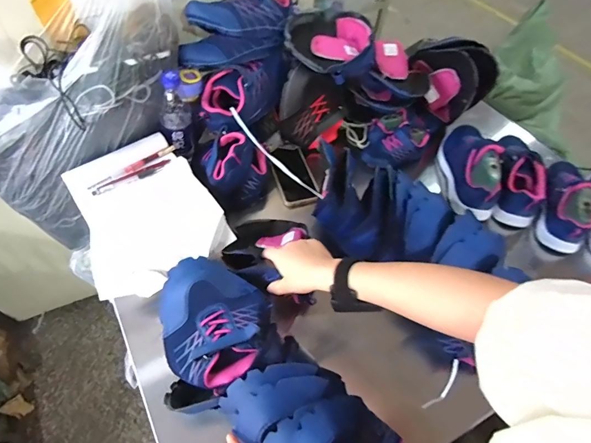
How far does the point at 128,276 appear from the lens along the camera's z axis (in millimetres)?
531

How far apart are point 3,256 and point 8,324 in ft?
1.321

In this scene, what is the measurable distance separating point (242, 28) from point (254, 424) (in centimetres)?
64.1

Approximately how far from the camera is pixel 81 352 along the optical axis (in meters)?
1.268

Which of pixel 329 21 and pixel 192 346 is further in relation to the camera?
pixel 329 21

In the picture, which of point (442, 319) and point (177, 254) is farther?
point (177, 254)

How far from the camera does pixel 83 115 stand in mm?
566

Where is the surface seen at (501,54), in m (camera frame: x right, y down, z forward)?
(0.757, -0.623, 1.434)

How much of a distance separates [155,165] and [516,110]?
1.439 meters

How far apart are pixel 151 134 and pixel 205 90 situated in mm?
137

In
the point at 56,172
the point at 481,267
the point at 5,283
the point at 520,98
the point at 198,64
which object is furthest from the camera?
the point at 520,98

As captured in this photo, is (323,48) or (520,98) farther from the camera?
(520,98)

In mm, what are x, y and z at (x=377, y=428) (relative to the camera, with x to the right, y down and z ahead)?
(104, 268, 479)

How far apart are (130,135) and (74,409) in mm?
1043

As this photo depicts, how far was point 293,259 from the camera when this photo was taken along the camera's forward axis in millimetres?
516

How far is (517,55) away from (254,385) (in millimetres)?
1556

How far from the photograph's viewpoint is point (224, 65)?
0.674 metres

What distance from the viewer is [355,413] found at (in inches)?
18.43

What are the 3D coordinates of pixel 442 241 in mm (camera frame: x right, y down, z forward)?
(221, 31, 575)

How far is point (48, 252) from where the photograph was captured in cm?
103.2

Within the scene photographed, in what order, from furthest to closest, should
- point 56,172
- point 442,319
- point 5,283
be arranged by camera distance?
point 5,283
point 56,172
point 442,319

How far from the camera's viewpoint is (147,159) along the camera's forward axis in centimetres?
65.8

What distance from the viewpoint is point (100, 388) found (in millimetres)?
1195
